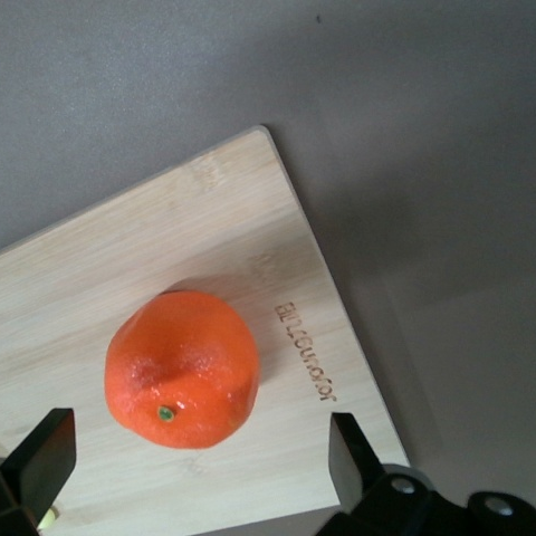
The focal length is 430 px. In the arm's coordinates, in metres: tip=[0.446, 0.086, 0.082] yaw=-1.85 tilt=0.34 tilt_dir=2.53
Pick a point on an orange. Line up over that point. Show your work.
Orange: pixel (182, 369)
Where the gripper would land: (211, 401)
Gap right in the image ≈ -0.012 m
Gap up in the image ≈ 0.015 m
Image right, in the arm's axes = (cos(yaw), sin(yaw)) = (cos(-1.85), sin(-1.85)) = (-0.276, -0.961)
Image up, in the arm's axes = (-sin(yaw), cos(yaw)) = (0.961, -0.276)
Move = gap right × image right + gap up × image up = -0.012 × (-0.276, -0.961) + 0.015 × (0.961, -0.276) = (0.018, 0.007) m
Target = tip + move = (0.446, 0.086) + (0.018, 0.007) = (0.464, 0.093) m
Length of the move = √(0.018² + 0.007²) = 0.019 m
Lined up to begin with (within 0.02 m)? 0.019 < 0.02, so yes
